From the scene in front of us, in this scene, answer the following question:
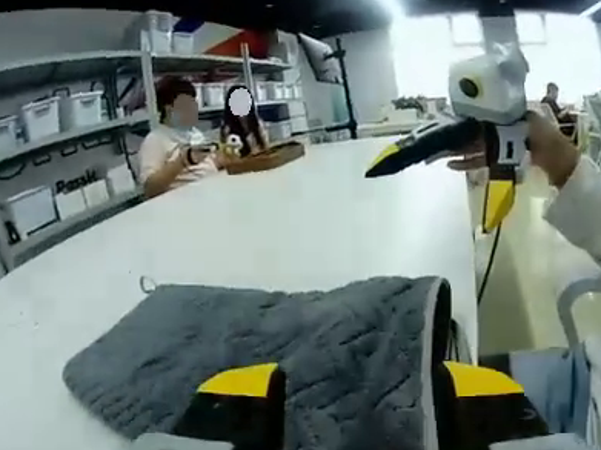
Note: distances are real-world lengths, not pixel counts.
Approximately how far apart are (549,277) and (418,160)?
167.6cm

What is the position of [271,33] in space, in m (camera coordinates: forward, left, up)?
(4.783, 0.618, 3.209)

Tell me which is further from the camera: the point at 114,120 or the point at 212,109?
the point at 212,109

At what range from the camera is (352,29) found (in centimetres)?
527.0

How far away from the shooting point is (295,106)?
5.006 metres

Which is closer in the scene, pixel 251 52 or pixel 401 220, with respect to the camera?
pixel 401 220

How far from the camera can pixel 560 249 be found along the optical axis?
162.9cm

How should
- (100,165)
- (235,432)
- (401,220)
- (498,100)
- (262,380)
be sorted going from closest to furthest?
(235,432) → (262,380) → (498,100) → (401,220) → (100,165)

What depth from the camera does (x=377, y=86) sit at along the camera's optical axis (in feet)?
17.746

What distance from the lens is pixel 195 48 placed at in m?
3.720

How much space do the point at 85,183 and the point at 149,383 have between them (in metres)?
2.943

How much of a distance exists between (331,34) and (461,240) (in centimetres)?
622.2

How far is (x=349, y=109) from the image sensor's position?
2213mm

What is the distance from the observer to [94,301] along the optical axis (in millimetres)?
420

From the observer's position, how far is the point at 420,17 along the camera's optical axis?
474.0cm

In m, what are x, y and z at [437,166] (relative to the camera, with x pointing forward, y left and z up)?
(0.811, -0.366, 0.160)

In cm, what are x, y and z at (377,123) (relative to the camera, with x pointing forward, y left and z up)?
(355.9, -86.5, 118.3)

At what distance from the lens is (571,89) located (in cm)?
369.7

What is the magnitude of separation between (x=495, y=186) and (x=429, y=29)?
6.069 m

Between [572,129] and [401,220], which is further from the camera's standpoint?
[572,129]

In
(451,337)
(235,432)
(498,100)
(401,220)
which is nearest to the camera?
(235,432)

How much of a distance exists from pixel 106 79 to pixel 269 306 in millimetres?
3342

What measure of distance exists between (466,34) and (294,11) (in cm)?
304.5
